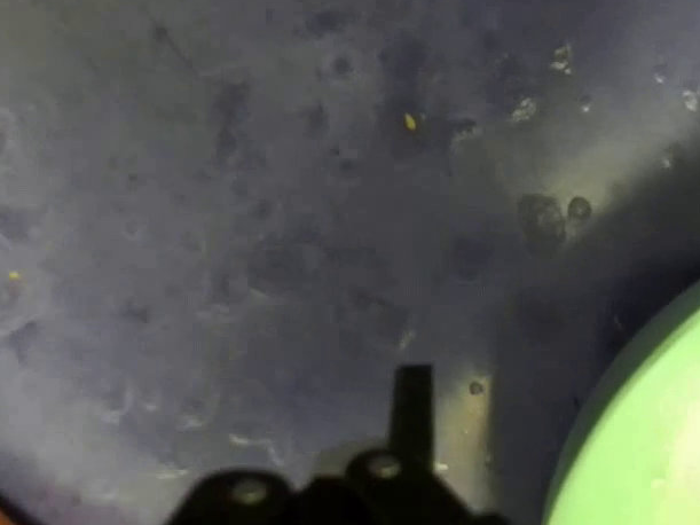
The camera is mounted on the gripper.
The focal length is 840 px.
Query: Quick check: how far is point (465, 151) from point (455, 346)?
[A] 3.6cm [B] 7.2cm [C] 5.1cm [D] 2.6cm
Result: C
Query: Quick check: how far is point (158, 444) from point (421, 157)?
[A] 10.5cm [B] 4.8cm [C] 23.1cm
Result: A
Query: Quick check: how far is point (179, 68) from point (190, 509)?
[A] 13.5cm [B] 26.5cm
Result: A
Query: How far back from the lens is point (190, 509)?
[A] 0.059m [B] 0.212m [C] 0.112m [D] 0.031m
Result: C
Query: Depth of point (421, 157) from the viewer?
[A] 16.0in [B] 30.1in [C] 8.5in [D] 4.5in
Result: C
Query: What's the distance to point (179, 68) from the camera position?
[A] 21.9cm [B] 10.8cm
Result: A
